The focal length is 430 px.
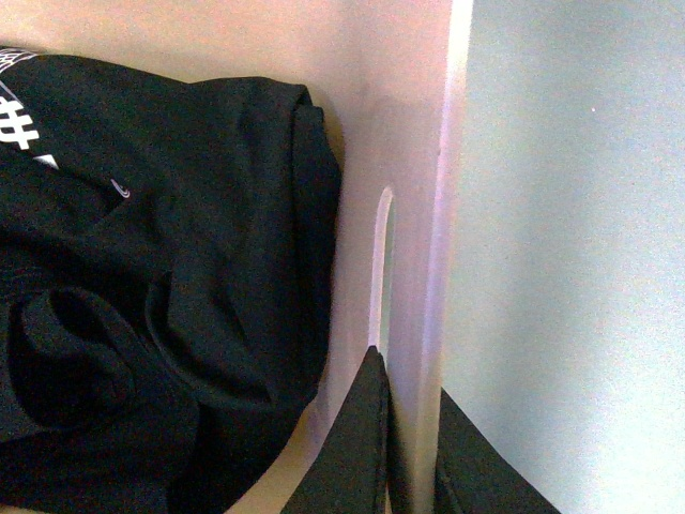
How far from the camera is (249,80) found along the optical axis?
0.631 ft

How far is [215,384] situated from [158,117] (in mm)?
127

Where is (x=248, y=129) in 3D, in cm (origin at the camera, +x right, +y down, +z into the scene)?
(-4.2, -6.0, 19.1)

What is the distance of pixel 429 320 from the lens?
7.1 centimetres

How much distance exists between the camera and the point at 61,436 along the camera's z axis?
0.222m

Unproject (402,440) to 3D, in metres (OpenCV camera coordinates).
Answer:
(0.011, 0.033, 0.078)

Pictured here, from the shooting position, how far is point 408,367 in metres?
0.078

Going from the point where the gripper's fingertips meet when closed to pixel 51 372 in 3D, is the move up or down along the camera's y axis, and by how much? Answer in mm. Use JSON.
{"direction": "down", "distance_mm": 34}

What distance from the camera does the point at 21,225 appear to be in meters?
0.210

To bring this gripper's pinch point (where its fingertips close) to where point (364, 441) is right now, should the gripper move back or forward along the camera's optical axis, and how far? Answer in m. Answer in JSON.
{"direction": "back", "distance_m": 0.032}

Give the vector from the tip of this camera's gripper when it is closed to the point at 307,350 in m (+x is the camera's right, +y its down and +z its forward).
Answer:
(-0.024, 0.019, 0.098)

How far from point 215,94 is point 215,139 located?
0.021 meters

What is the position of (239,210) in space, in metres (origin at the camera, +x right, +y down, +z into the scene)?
(-0.046, -0.023, 0.190)

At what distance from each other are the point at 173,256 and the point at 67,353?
0.080 meters

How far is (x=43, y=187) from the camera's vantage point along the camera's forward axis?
213mm

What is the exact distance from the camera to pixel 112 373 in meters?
0.224

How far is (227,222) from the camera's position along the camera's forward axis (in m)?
0.192

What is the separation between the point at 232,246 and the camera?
0.191 meters

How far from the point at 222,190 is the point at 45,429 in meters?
0.151

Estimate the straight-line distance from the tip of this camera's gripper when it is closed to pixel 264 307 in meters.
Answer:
0.094

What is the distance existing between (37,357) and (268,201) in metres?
0.147

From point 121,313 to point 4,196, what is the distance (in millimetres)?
79
